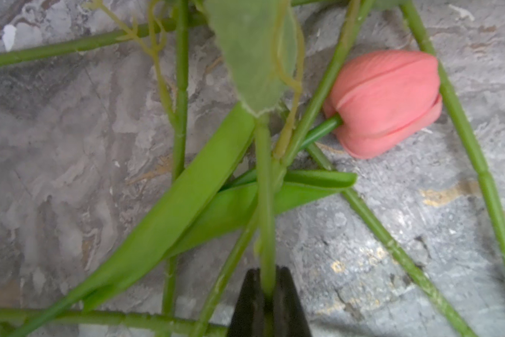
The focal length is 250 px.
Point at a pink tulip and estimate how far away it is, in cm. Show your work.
Location: (383, 102)
Endpoints: (343, 121), (437, 63)
Size in the image = √((437 − 343)² + (121 − 63)²) = 110 px
Physical size ≈ 3.7 cm
Distance from the camera = focal length × physical size / size in the image = 250 × 3.7 / 110 = 8.4 cm
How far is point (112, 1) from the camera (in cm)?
11.7
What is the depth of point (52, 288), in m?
0.12
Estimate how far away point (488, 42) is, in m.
0.11
